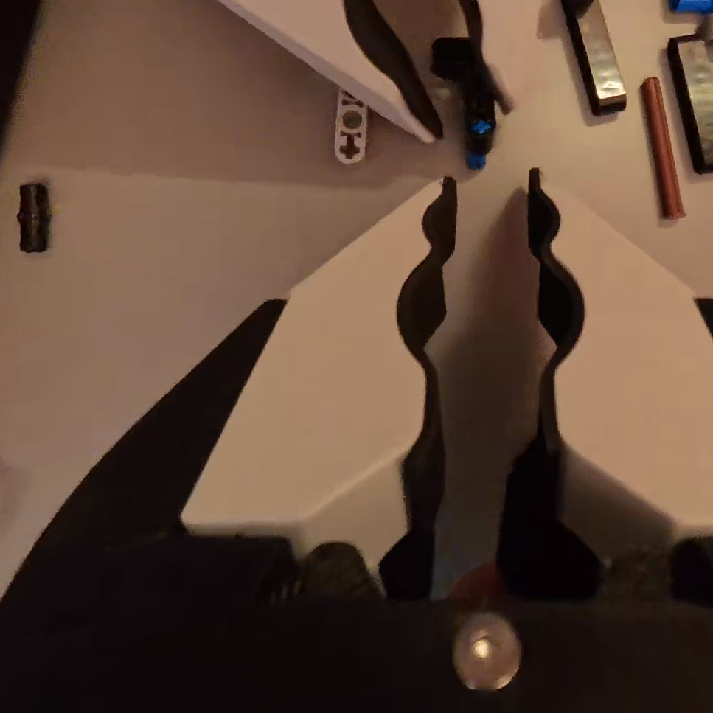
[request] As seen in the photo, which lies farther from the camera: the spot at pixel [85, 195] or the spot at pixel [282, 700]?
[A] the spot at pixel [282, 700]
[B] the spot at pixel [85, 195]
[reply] B
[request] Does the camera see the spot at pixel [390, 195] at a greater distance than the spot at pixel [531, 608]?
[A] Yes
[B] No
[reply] A
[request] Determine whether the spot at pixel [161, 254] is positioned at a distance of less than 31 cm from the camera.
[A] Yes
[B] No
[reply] A
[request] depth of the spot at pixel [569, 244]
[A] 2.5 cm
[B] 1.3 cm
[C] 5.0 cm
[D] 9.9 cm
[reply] D
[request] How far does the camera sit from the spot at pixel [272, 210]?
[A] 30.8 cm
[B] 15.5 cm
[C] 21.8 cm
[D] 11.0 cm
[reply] B
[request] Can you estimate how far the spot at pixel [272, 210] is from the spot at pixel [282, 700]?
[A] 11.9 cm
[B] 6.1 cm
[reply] A
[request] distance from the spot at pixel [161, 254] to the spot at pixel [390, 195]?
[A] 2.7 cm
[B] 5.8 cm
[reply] B
